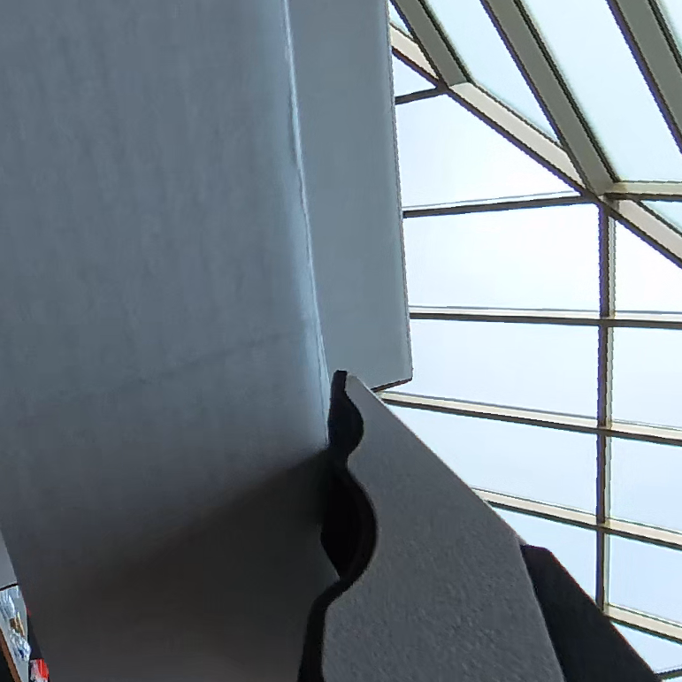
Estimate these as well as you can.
Operator: What's the range from the camera to the point at <130, 204>? I need it in millimeters.
Robot: ~87 millimetres
Operator: What's the range from the camera to the point at <57, 642>? I need it in millimeters.
Robot: ~99 millimetres
Operator: What's the range from the camera to the point at <92, 226>? I need it in millimeters.
Robot: ~86 millimetres
Operator: What's the range from the camera to the point at <417, 478>? I need it in millimeters.
Robot: ~107 millimetres
Operator: What's the range from the camera to the point at <218, 256>? I need it in millimeters.
Robot: ~94 millimetres
Operator: What's the range from the camera to the point at <147, 218>? I need it in millimeters.
Robot: ~88 millimetres
Operator: How far off is the point at <218, 256> from the point at <92, 226>? I need it in millimeters.
Robot: ~17 millimetres
Operator: Check whether the distance from the camera to the point at <16, 49> is below 180 millimetres.
Robot: yes
